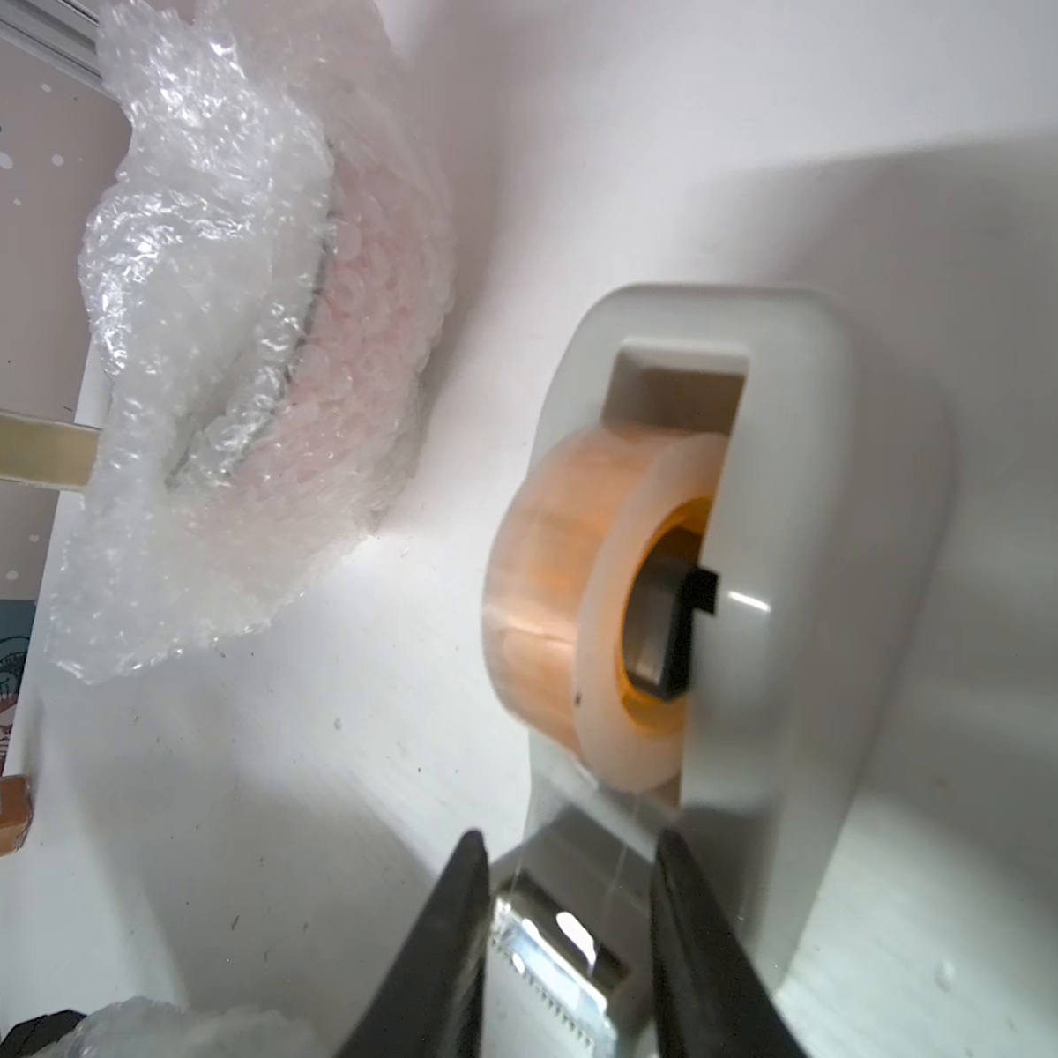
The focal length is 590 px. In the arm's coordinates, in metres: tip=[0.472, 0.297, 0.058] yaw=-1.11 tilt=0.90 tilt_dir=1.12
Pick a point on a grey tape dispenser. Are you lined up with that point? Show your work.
Grey tape dispenser: pixel (780, 548)
Where the gripper would land if it went straight down: (616, 843)
Offset right in the image ≈ 0.038 m
Offset up in the image ≈ 0.043 m
Image right, in the arm's axes = (cos(yaw), sin(yaw)) = (cos(-1.11), sin(-1.11)) = (0.445, -0.896)
Image up, in the arm's axes = (-sin(yaw), cos(yaw)) = (0.896, 0.445)
Move = offset right × image right + offset up × image up = 0.038 × (0.445, -0.896) + 0.043 × (0.896, 0.445) = (0.055, -0.015) m
Goal = tip + move = (0.472, 0.297) + (0.055, -0.015) = (0.527, 0.282) m
Distance to move = √(0.055² + (-0.015)²) = 0.057 m
Lined up (within 0.02 m)? 0.057 ≥ 0.02, so no
